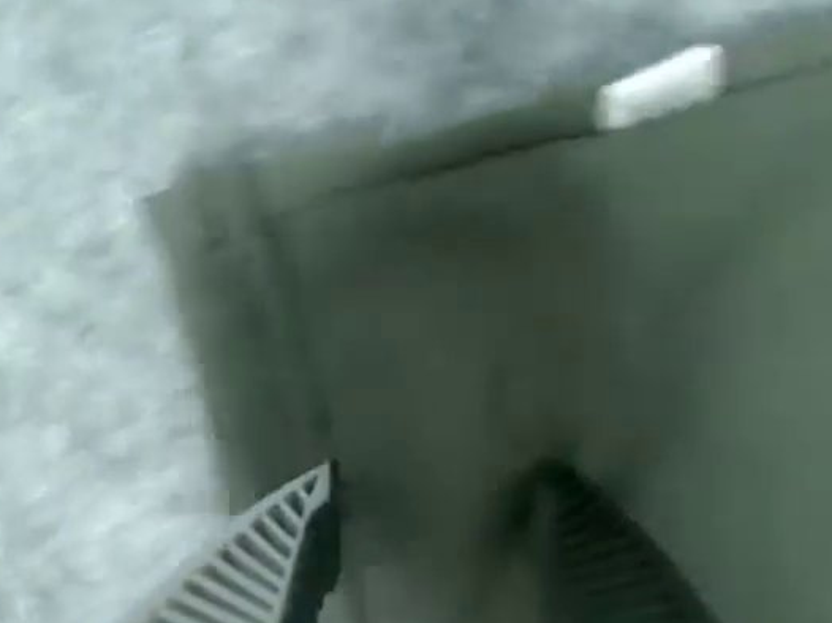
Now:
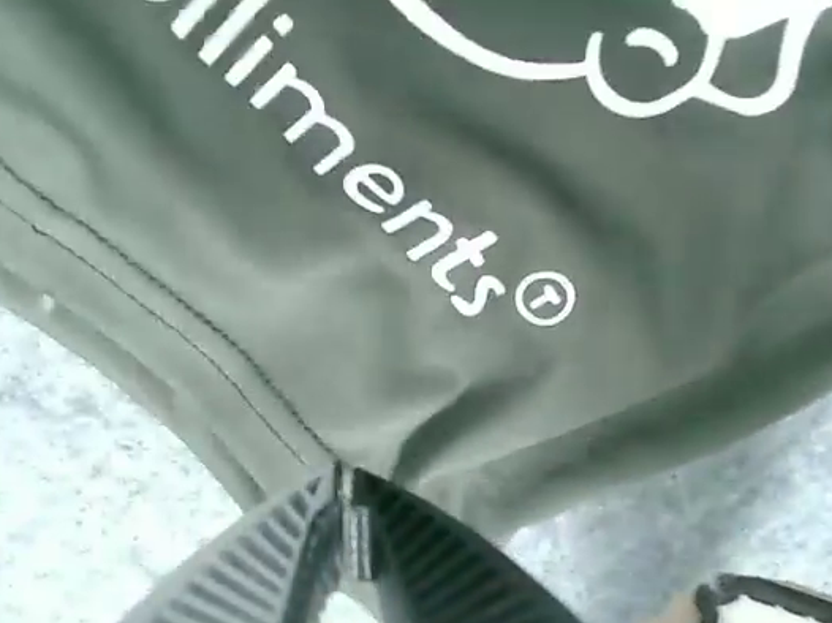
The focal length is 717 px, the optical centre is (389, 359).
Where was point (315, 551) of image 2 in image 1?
on the gripper
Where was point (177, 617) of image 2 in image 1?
on the gripper
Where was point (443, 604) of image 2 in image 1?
on the gripper
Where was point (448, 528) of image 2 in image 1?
on the gripper
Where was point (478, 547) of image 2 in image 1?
on the gripper
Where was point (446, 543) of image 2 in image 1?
on the gripper
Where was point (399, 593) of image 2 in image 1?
on the gripper
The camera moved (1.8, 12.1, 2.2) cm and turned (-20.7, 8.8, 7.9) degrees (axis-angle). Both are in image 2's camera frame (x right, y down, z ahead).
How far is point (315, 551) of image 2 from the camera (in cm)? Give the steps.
In image 1: it moves with the camera, so can't triangulate
Depth ≈ 10.5 cm
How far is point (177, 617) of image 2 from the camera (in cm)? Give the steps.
In image 1: it moves with the camera, so can't triangulate
Depth ≈ 8.9 cm
